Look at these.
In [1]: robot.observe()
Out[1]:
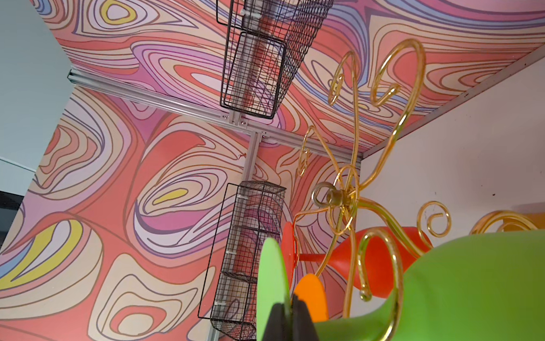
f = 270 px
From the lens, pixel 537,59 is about 16.4 inches away.
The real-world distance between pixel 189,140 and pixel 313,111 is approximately 15.8 inches.
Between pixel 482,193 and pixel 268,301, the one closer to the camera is pixel 268,301.
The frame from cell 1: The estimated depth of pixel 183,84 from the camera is 31.3 inches.
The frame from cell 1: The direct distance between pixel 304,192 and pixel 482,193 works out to 21.0 inches.
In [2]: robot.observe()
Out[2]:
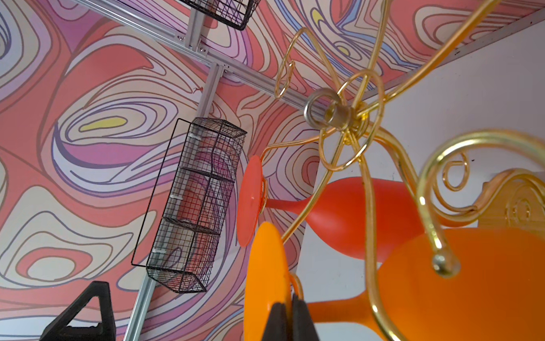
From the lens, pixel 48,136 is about 25.5 inches away.
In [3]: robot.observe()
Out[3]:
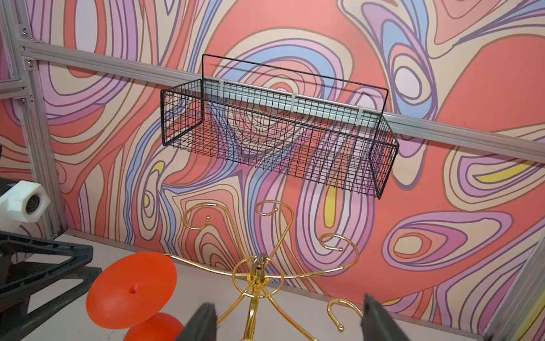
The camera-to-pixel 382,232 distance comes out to 25.5 inches.
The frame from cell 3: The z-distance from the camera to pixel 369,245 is 26.2 inches.
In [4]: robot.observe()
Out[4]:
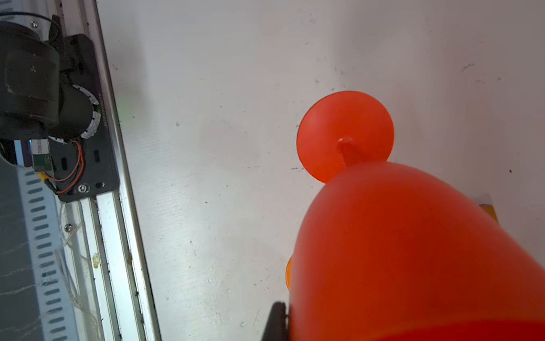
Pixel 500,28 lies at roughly 15.2 inches from the camera.
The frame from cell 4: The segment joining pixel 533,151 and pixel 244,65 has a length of 17.3 inches.
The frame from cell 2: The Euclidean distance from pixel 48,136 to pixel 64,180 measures 3.9 inches.
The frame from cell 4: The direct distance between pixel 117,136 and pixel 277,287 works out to 11.1 inches.
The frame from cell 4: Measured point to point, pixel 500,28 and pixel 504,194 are 9.2 inches apart.
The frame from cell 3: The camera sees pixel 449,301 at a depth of 26.5 inches.
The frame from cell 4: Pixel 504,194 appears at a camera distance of 14.7 inches.
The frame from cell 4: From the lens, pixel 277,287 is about 14.3 inches away.
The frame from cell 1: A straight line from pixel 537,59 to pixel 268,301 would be 22.6 inches long.
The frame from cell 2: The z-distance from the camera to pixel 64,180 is 25.7 inches.
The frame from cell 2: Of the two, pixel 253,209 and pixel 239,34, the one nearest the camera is pixel 253,209.
